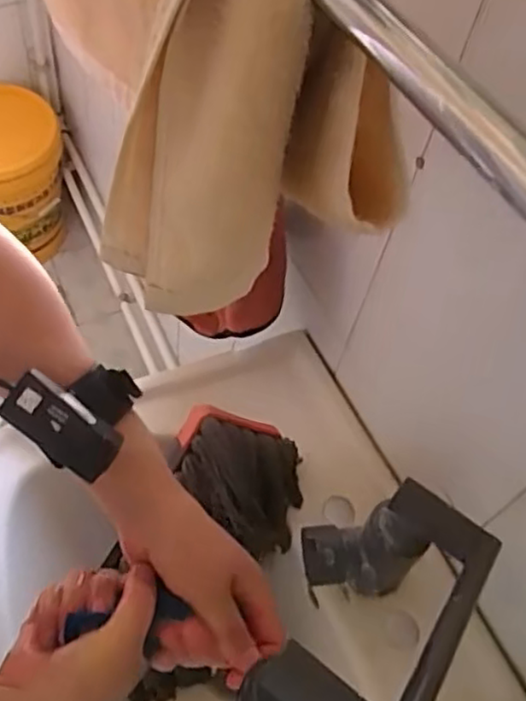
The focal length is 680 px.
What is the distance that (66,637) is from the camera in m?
0.397

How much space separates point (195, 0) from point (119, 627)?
0.334 metres

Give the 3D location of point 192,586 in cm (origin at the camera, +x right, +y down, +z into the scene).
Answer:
(-4.5, 14.3, 42.2)

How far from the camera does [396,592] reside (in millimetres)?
624

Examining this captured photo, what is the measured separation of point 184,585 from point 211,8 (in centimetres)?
32.3

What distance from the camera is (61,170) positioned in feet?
5.277

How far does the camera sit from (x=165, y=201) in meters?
0.294

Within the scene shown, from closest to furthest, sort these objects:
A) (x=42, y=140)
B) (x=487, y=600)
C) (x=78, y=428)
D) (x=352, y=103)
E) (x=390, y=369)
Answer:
(x=352, y=103)
(x=78, y=428)
(x=487, y=600)
(x=390, y=369)
(x=42, y=140)

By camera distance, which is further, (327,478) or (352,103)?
(327,478)

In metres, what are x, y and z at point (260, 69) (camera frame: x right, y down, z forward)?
(-0.002, -0.103, 0.246)

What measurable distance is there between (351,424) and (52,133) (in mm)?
1200

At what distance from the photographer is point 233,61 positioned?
249 mm

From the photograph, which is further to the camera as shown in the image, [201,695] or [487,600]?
[201,695]

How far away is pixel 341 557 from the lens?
1.877ft

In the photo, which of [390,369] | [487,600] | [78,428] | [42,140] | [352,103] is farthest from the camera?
[42,140]

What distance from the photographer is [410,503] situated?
0.497 metres

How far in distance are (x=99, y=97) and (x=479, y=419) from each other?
1.228 m

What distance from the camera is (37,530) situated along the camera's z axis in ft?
2.019

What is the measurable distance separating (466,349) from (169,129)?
40.1cm

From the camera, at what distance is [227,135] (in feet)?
0.873

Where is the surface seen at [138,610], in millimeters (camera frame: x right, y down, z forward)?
(-76, 153, 408)

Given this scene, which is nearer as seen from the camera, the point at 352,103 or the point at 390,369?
the point at 352,103

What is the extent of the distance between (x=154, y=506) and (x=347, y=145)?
256mm
